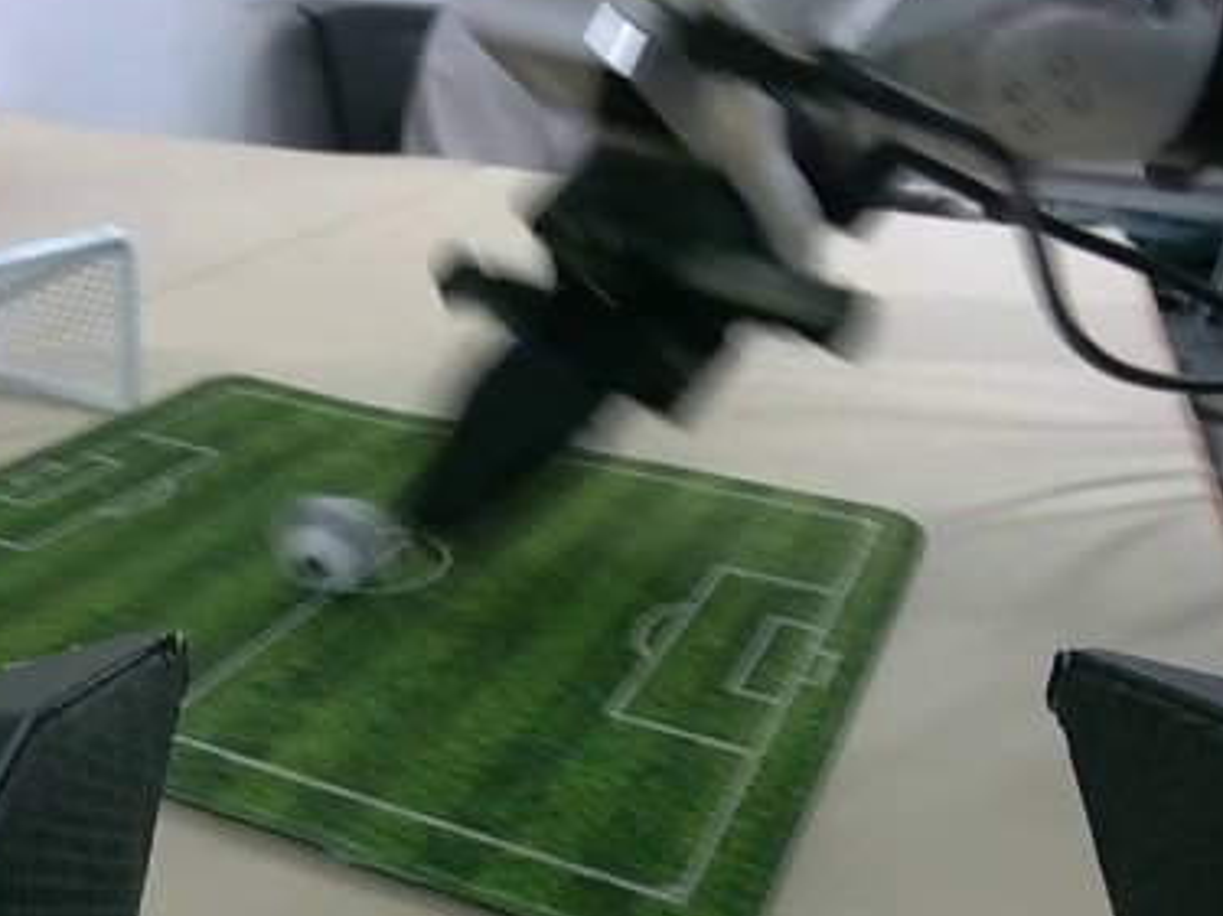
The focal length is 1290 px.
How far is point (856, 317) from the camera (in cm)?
29.0
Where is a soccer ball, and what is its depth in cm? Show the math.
Position in the image: (331, 539)
Endpoints: (285, 519), (379, 565)
Span in the image = sqrt((379 - 285)^2 + (565 - 519)^2) = 105 px
Actual span ≈ 2.4 cm
Depth = focal length * actual span / span in the image = 1290 * 2.4 / 105 = 29.5 cm
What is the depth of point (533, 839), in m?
0.219
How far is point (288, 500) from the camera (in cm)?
34.3
